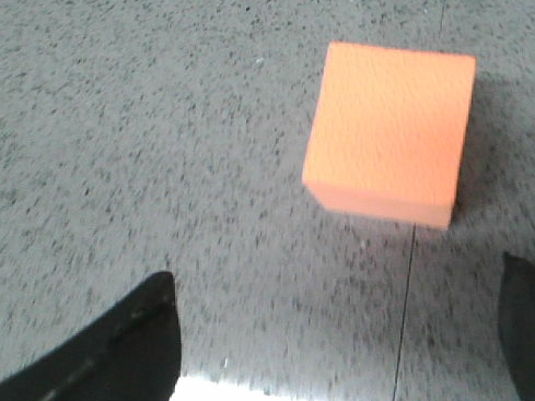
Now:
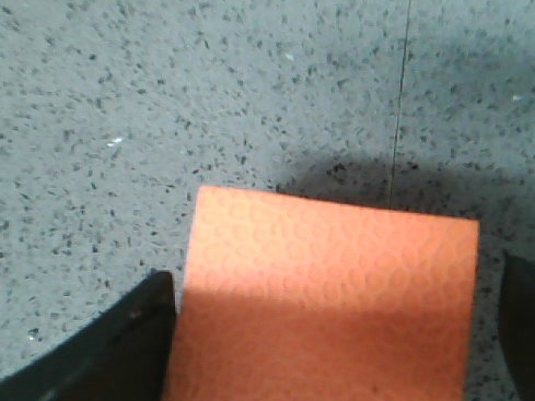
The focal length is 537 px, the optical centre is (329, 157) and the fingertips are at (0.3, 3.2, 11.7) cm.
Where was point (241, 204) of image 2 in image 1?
[350, 52]
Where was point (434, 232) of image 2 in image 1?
[450, 68]
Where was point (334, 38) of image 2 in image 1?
out of view
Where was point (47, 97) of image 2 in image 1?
[220, 32]
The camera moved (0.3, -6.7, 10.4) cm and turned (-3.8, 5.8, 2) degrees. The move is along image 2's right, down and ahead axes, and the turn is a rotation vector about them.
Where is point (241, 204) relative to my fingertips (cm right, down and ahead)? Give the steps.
Match in image 1: (350, 52)
Lens distortion: small
With the camera's turn undone = (350, 52) rotated by (3.8, -5.8, -2) degrees = (291, 15)
Disparity in y = 15 - 204 = -189 px
Pixels from centre = 15 - 157 = -142 px
Depth = (focal length * move down - pixels from centre * move ahead) / disparity = (537 * (-6.7) - (-142) * 10.4) / (-189) = (-3597.9 - (-1476.8)) / (-189) = -2121.1 / (-189) = 11.2 cm
Right of the camera = (x - centre x) * depth / focal length = (241 - 329) * 11.2 / 537 = -1.8 cm
Down from the camera = (y - centre y) * depth / focal length = (204 - 157) * 11.2 / 537 = 1.0 cm
From the fingertips = (right, down, depth) - fingertips = (-1.8, 1.0, 11.2) - (0.3, 3.2, 11.7) = (-2.1, -2.2, -0.5) cm
Between the fingers? no
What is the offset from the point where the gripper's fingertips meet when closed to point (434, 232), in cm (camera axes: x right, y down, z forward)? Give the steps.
Match in image 1: (450, 68)
Lens distortion: small
With the camera's turn undone = (450, 68) rotated by (3.8, -5.8, -2) degrees = (391, 30)
Disparity in y = 30 - 232 = -202 px
Pixels from centre = 30 - 157 = -127 px
Depth = (focal length * move down - pixels from centre * move ahead) / disparity = (537 * (-6.7) - (-127) * 10.4) / (-202) = (-3597.9 - (-1320.8)) / (-202) = -2277.1 / (-202) = 11.3 cm
Right of the camera = (x - centre x) * depth / focal length = (434 - 329) * 11.3 / 537 = 2.2 cm
Down from the camera = (y - centre y) * depth / focal length = (232 - 157) * 11.3 / 537 = 1.6 cm
From the fingertips = (right, down, depth) - fingertips = (2.2, 1.6, 11.3) - (0.3, 3.2, 11.7) = (1.9, -1.6, -0.4) cm
Between the fingers? maybe
